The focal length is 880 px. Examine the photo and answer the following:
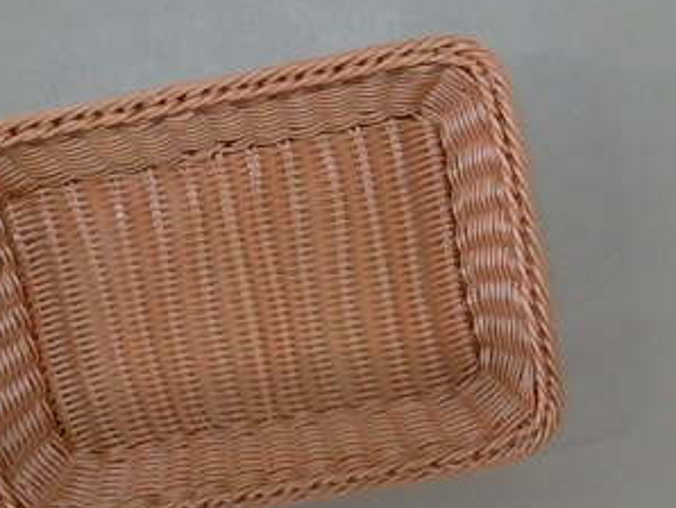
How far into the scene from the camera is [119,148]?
509 millimetres

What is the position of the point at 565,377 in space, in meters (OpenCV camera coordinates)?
(0.144, 0.079, 0.560)

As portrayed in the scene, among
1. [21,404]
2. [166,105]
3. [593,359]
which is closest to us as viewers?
[166,105]

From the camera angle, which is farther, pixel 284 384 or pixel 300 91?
pixel 284 384

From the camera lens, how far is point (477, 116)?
1.633 ft

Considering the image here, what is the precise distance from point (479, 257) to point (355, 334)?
0.091 metres

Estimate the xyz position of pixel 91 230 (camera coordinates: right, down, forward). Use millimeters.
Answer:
(-152, -14, 535)

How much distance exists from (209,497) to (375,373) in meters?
0.130

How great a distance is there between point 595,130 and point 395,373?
0.194 m

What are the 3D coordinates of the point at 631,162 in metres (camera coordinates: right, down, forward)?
(0.180, -0.056, 0.552)

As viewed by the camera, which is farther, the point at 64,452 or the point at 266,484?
the point at 64,452

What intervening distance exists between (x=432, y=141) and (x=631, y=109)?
12.5 centimetres

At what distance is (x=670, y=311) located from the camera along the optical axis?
0.560 m

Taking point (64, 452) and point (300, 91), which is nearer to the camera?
point (300, 91)

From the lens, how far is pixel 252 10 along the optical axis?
535 millimetres

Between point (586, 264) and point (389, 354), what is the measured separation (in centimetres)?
13.6

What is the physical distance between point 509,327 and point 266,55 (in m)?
0.218

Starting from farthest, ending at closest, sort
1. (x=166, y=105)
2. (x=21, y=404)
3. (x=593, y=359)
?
1. (x=593, y=359)
2. (x=21, y=404)
3. (x=166, y=105)

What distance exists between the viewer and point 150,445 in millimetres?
549

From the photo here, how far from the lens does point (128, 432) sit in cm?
54.9

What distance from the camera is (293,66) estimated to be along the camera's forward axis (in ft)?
1.548

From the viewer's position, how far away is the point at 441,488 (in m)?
0.559

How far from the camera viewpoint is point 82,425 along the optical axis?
547 mm
